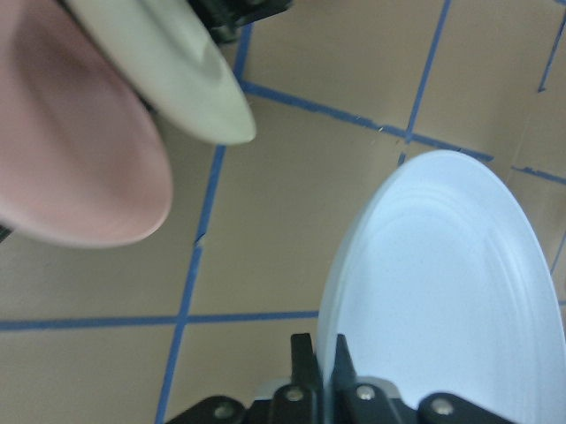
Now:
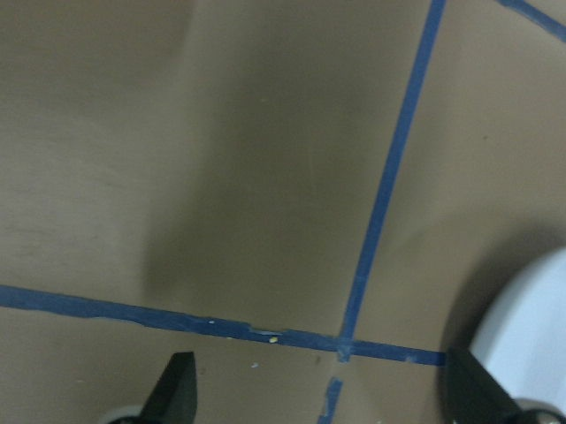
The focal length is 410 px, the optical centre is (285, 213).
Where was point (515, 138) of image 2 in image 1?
[473, 50]
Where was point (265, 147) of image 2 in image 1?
[349, 56]
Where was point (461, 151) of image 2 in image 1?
[445, 58]
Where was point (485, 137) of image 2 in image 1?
[458, 49]
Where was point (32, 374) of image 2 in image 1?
[242, 183]
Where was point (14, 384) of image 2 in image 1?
[235, 188]
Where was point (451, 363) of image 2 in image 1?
on the gripper
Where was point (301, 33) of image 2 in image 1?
out of view
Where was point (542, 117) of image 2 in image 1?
[488, 36]
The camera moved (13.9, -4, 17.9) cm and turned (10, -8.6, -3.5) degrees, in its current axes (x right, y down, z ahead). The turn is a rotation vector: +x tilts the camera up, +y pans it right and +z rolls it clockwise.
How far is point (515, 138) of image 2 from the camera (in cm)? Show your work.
In image 1: (473, 50)
Lens distortion: small
Without the rotation = (473, 50) rotated by (-10, 8.6, 3.5) degrees = (549, 132)
Parallax in x = 549 − 515 = 34 px
Pixels from centre = 549 − 285 = 264 px
Depth = (focal length × move right − pixels from centre × move ahead) ÷ parallax = (410 × 13.9 − 264 × 17.9) ÷ 34 = (5699 − 4725.6) ÷ 34 = 973.4 ÷ 34 = 28.6 cm
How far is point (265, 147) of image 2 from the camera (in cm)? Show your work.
In image 1: (349, 56)
Lens distortion: small
Without the rotation = (349, 56) rotated by (-10, 8.6, 3.5) degrees = (417, 136)
Parallax in x = 417 − 265 = 152 px
Pixels from centre = 417 − 285 = 132 px
Depth = (focal length × move right − pixels from centre × move ahead) ÷ parallax = (410 × 13.9 − 132 × 17.9) ÷ 152 = (5699 − 2362.8) ÷ 152 = 3336.2 ÷ 152 = 21.9 cm
